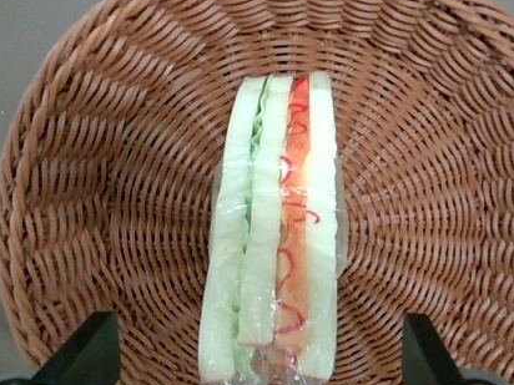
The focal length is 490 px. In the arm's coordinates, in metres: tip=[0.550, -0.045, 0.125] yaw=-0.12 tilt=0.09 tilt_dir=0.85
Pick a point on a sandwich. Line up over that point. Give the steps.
Sandwich: pixel (272, 249)
Spot straight below the gripper: (264, 317)
Gap right in the picture ≈ 0.003 m
Gap up in the picture ≈ 0.018 m
Picture right, in the arm's axes = (cos(yaw), sin(yaw)) = (cos(-0.12), sin(-0.12)) = (0.993, -0.120)
Picture up, in the arm's axes = (-sin(yaw), cos(yaw)) = (0.120, 0.993)
Move = gap right × picture right + gap up × picture up = 0.003 × (0.993, -0.120) + 0.018 × (0.120, 0.993) = (0.005, 0.018) m
Goal = tip + move = (0.550, -0.045) + (0.005, 0.018) = (0.555, -0.027) m
Length of the move = √(0.005² + 0.018²) = 0.019 m
Already lined up (within 0.02 m)? 0.019 < 0.02, so yes
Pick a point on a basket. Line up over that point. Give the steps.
Basket: pixel (459, 175)
Spot straight below the gripper: (264, 317)
Gap right in the picture ≈ 0.110 m
Gap up in the picture ≈ 0.036 m
Picture right, in the arm's axes = (cos(yaw), sin(yaw)) = (cos(-0.12), sin(-0.12)) = (0.993, -0.120)
Picture up, in the arm's axes = (-sin(yaw), cos(yaw)) = (0.120, 0.993)
Move = gap right × picture right + gap up × picture up = 0.110 × (0.993, -0.120) + 0.036 × (0.120, 0.993) = (0.114, 0.023) m
Goal = tip + move = (0.550, -0.045) + (0.114, 0.023) = (0.664, -0.022) m
Length of the move = √(0.114² + 0.023²) = 0.116 m
Already lined up (within 0.02 m)? 0.116 ≥ 0.02, so no
